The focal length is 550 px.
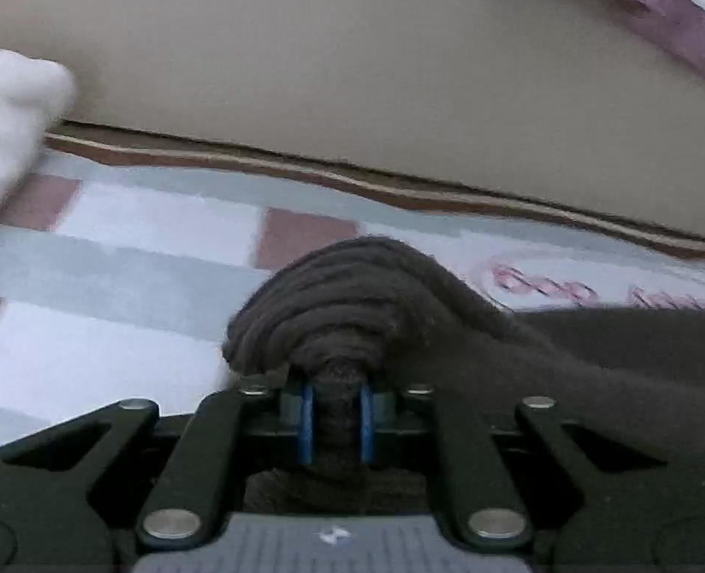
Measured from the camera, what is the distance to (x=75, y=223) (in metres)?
0.35

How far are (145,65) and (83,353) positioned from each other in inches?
9.63

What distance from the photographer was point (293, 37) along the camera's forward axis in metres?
0.39

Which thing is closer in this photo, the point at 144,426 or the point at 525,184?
the point at 144,426

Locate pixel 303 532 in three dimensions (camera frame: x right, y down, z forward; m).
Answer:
(-0.006, 0.030, 0.064)

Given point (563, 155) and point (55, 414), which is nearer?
point (55, 414)

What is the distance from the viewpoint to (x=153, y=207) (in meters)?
0.38

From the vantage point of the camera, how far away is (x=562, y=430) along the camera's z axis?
0.09 meters

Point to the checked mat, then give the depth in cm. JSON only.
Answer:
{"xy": [147, 251], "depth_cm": 34.5}

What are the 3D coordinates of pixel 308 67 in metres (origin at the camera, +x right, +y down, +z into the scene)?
(-0.032, -0.165, 0.401)

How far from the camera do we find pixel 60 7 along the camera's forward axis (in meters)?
0.36

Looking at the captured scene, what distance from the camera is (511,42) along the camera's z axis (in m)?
0.38

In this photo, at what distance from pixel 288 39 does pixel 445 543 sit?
0.39 meters

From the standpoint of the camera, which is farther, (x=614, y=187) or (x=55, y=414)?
(x=614, y=187)

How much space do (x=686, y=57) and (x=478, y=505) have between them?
0.45 meters

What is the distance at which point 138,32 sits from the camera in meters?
0.38

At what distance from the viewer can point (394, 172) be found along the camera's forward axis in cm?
45.7

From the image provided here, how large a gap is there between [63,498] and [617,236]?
0.50 m
